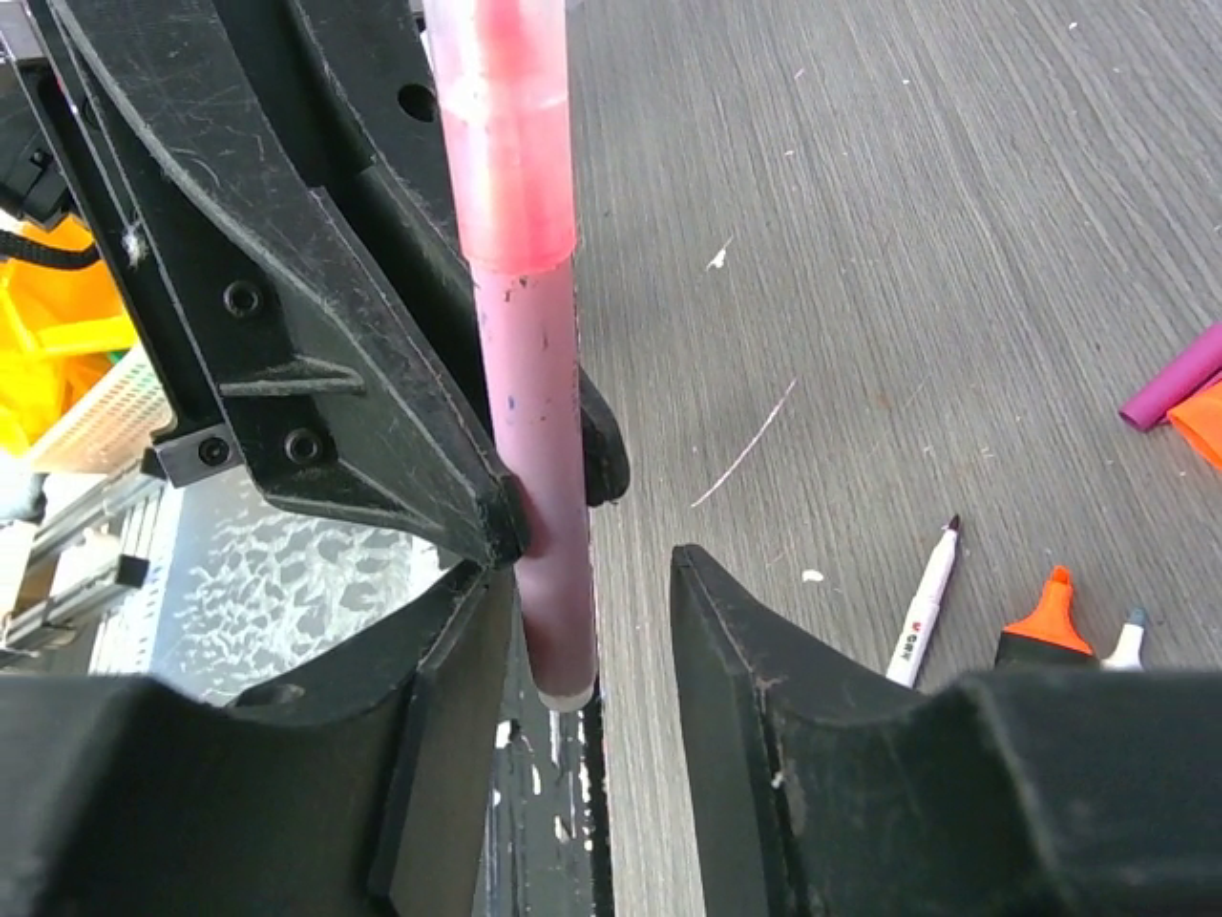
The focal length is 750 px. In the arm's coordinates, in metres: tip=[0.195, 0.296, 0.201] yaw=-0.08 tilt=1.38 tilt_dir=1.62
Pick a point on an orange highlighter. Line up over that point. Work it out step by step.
Orange highlighter: at (1045, 639)
Going straight down, the gripper lands at: (589, 556)
Error right in the image ≈ 0.067 m
Error up in the image ≈ 0.009 m, ignoring height (the point only appears below the landing spot because of the viewpoint)
Image right, in the arm's axes = (cos(yaw), sin(yaw)) = (cos(-0.08), sin(-0.08)) = (0.997, -0.080)
Image up, in the arm's axes = (-sin(yaw), cos(yaw)) = (0.080, 0.997)
Move = error right × image right + error up × image up = 0.067 × (0.997, -0.080) + 0.009 × (0.080, 0.997) = (0.068, 0.004) m
New position = tip + move = (0.195, 0.296) + (0.068, 0.004) = (0.263, 0.300) m
Length of the move = √(0.068² + 0.004²) = 0.068 m
Lined up before moving (within 0.02 m)? 0.068 ≥ 0.02, so no
